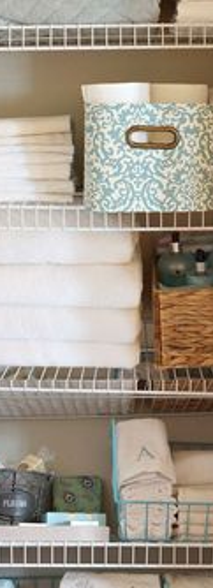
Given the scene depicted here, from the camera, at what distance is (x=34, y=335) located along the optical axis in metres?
2.54

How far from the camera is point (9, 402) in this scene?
269 centimetres

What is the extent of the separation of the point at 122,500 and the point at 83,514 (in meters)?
0.09

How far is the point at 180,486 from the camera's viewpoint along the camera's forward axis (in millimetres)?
2591

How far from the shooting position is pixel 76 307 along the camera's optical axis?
2.54m

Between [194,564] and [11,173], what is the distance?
35.1 inches

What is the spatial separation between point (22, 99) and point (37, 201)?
375mm

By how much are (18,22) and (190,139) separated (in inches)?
16.3

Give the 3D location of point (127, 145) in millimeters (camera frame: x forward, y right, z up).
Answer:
(2441, 39, 276)

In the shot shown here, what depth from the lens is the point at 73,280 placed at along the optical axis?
253 cm

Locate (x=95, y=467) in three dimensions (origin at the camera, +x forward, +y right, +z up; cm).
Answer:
(287, -2, -38)

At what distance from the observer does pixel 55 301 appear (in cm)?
253

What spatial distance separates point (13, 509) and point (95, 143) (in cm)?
75

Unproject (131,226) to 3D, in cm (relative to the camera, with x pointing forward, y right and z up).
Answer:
(258, 5, 13)

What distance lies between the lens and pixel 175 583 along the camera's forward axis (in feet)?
8.50

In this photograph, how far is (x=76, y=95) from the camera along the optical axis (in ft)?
9.31

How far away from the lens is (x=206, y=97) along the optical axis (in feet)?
8.42

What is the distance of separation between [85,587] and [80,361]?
1.50 ft
